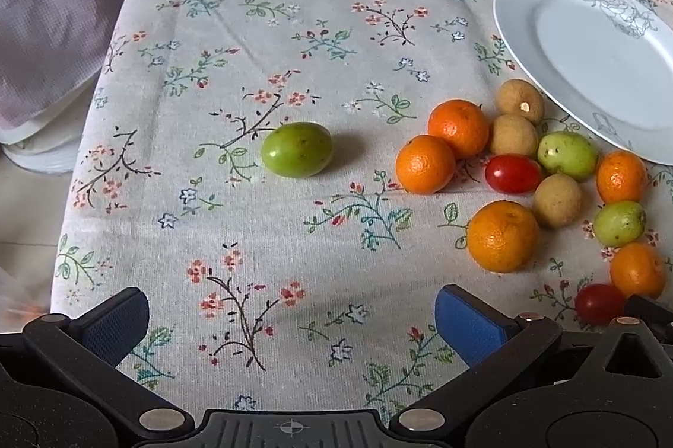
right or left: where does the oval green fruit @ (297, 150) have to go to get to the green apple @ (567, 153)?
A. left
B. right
B
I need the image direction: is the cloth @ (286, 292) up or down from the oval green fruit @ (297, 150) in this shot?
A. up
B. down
B
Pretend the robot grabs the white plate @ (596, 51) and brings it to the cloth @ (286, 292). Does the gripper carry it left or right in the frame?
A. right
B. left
B
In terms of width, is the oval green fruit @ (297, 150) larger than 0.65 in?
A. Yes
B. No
A
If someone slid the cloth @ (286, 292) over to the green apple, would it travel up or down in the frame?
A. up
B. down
A
